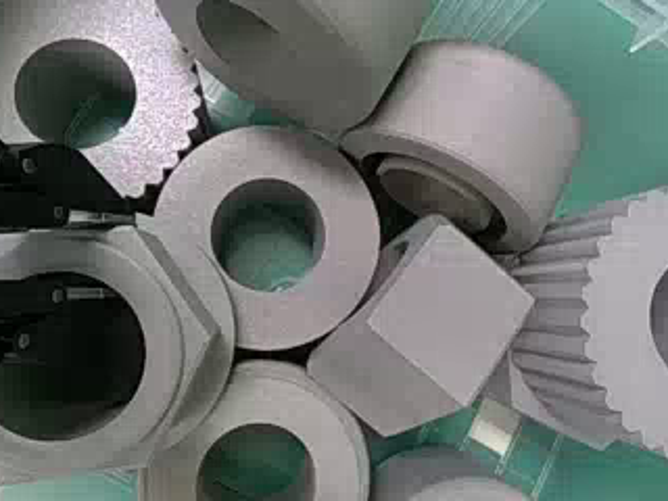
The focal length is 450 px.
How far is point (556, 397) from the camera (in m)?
0.191
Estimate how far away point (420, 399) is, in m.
0.170
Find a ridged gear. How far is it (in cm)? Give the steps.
Location: (591, 360)
Edges: (633, 197), (633, 441)
Span in pixels = 441 - 197 = 244 px
Physical span ≈ 9.0 cm
Depth = focal length · physical span / span in pixels = 450 · 9.0 / 244 = 16.6 cm
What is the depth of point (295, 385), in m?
0.191
